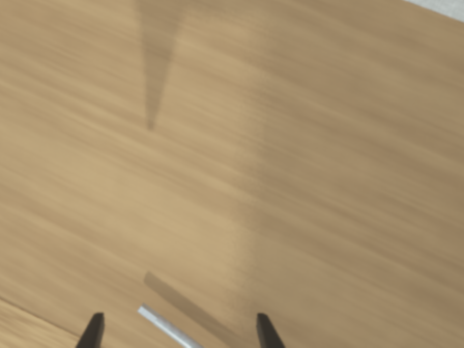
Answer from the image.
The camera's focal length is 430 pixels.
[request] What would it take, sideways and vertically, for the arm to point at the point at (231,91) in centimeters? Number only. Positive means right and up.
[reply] [2.7, 6.2]
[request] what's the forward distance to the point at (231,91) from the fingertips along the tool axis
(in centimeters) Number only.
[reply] 10.4
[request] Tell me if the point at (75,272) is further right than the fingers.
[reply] No.
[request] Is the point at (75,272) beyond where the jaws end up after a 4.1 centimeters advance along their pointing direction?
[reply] Yes.
